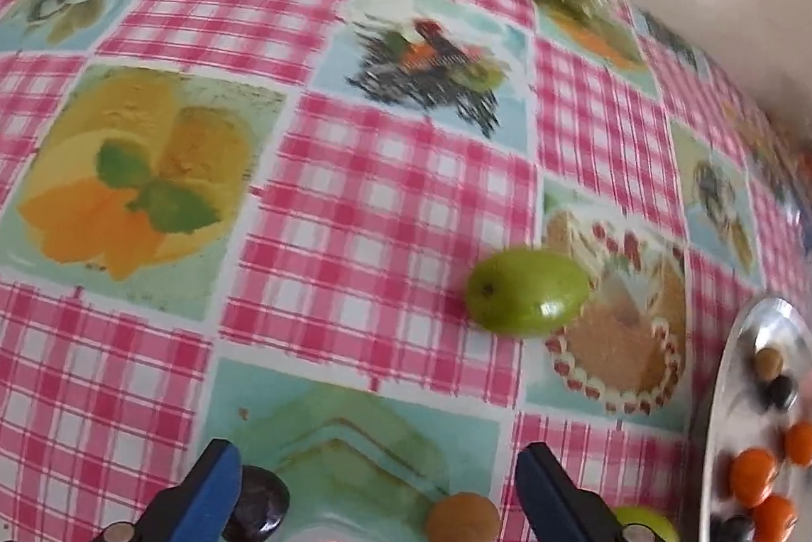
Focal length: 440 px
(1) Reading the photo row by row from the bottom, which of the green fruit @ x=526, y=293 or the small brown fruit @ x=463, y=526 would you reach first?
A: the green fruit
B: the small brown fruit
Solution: B
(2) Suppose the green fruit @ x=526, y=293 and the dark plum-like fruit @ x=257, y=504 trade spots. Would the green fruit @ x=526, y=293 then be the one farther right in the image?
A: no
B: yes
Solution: A
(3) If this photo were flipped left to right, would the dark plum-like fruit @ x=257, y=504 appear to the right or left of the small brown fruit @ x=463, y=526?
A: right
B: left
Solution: A
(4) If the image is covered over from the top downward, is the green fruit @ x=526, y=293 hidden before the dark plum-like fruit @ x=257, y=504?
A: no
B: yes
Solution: B
